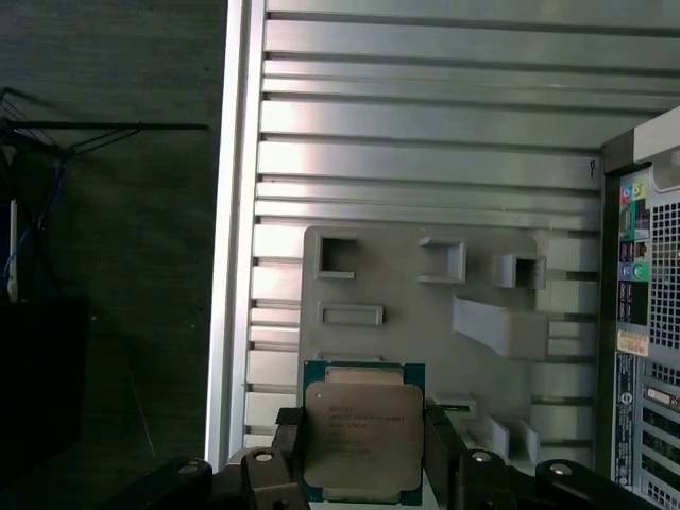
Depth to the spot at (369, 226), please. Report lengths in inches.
15.9 inches

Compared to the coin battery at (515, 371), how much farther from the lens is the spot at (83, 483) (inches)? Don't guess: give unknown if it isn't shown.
unknown

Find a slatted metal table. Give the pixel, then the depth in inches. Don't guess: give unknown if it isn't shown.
(426, 117), 15.9 inches

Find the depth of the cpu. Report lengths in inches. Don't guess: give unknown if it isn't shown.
5.9 inches

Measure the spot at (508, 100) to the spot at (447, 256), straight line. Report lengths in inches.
6.4 inches

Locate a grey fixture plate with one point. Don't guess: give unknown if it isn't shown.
(426, 307)

